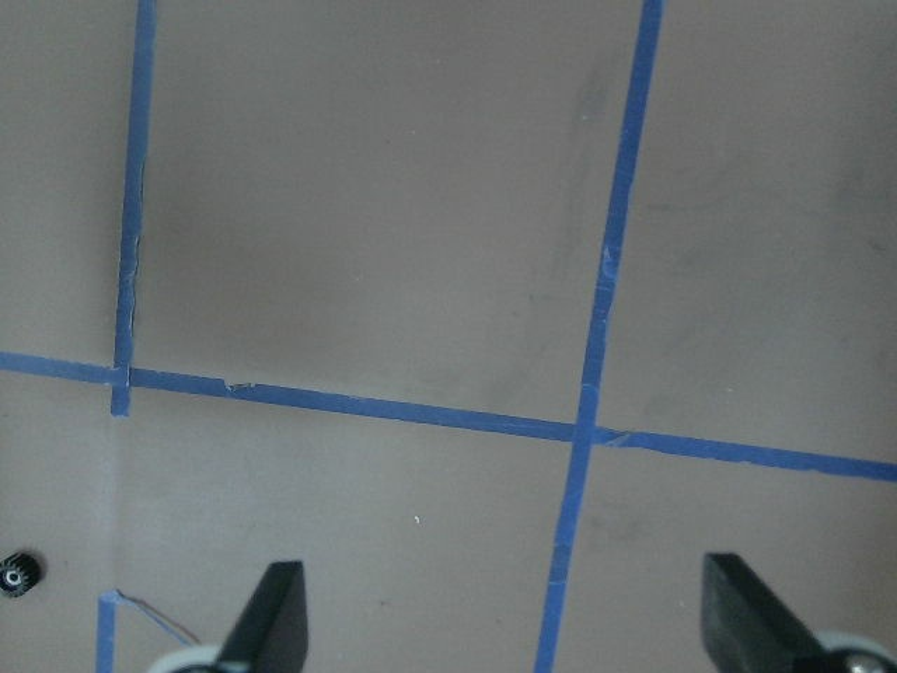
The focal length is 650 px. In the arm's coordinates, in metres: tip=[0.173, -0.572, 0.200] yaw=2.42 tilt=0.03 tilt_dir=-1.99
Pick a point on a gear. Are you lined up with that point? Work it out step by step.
Gear: pixel (20, 571)
Going straight down, the gripper lands at: (478, 417)
Error right in the image ≈ -0.254 m
Error up in the image ≈ -0.079 m
Image right, in the arm's axes = (cos(yaw), sin(yaw)) = (cos(2.42), sin(2.42)) = (-0.751, 0.661)
Image up, in the arm's axes = (-sin(yaw), cos(yaw)) = (-0.661, -0.751)
Move = error right * image right + error up * image up = -0.254 * (-0.751, 0.661) + (-0.079) * (-0.661, -0.751) = (0.243, -0.109) m
Goal = tip + move = (0.173, -0.572) + (0.243, -0.109) = (0.416, -0.681) m
Distance to move = sqrt(0.243^2 + (-0.109)^2) = 0.266 m
Lined up (within 0.02 m)? 0.266 >= 0.02, so no
